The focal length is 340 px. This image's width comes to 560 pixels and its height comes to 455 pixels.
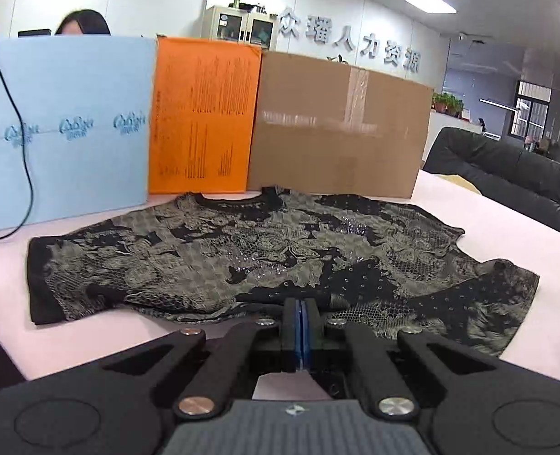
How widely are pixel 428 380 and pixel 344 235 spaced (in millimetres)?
487

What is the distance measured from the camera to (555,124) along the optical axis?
505.1cm

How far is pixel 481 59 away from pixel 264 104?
6742 mm

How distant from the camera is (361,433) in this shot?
53mm

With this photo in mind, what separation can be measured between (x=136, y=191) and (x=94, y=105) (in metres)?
0.16

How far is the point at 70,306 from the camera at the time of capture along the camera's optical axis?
0.28 meters

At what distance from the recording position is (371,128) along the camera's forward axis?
2.318ft

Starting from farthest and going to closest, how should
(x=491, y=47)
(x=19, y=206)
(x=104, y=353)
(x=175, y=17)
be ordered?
(x=491, y=47) > (x=175, y=17) > (x=19, y=206) > (x=104, y=353)

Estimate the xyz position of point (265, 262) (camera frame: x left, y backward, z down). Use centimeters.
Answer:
(1.8, -42.9, 4.4)

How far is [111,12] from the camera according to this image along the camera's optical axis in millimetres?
2980

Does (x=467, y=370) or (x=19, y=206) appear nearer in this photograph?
(x=467, y=370)

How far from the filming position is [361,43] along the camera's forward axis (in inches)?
185.47

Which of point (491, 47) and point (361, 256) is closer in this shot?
point (361, 256)

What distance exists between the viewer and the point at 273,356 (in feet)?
0.31

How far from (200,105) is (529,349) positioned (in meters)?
0.63

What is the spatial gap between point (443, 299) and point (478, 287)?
0.08m

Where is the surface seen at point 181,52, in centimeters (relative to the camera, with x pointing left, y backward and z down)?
(17.6, -52.7, -30.7)

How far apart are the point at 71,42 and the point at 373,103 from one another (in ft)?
1.95

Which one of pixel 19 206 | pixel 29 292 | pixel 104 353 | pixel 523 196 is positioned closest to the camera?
pixel 104 353

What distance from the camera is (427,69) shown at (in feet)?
18.09

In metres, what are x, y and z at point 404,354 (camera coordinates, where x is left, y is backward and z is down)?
(-0.033, -0.082, 0.034)

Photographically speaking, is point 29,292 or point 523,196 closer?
point 29,292

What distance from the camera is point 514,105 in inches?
220.92
